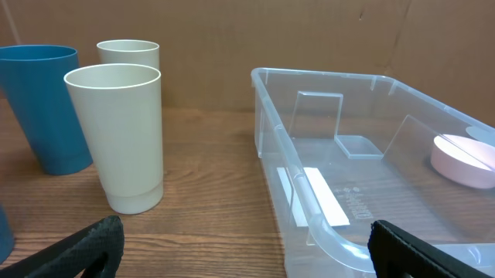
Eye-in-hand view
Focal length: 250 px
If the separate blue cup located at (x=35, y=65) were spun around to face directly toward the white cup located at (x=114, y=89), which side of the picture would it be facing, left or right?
right
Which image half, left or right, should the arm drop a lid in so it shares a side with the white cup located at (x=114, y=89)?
left
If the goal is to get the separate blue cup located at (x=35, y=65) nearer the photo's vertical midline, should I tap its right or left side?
left
